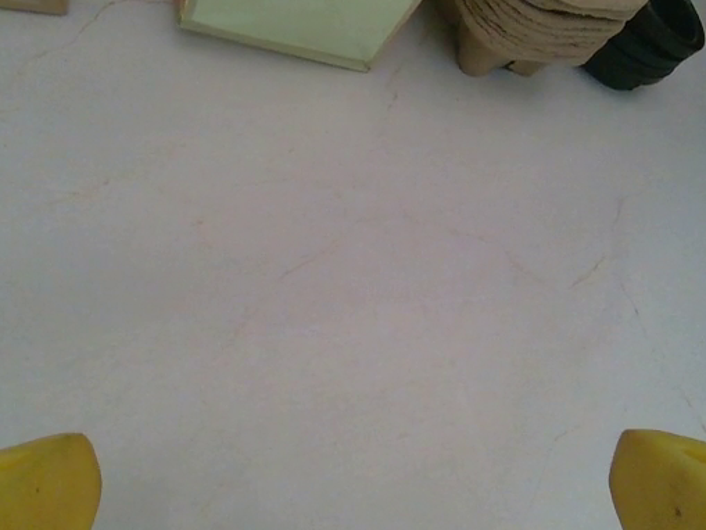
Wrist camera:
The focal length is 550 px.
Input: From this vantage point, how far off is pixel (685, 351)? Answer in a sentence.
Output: From where the picture was taken, pixel (685, 351) is about 12.7 inches away.
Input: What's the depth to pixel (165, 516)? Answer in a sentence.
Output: The range from the camera to pixel (165, 516) is 7.7 inches.
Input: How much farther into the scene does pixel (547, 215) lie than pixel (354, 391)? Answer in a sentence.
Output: Pixel (547, 215) is more remote from the camera than pixel (354, 391) by 3.4 inches.
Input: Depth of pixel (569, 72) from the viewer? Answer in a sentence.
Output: The range from the camera to pixel (569, 72) is 15.3 inches.
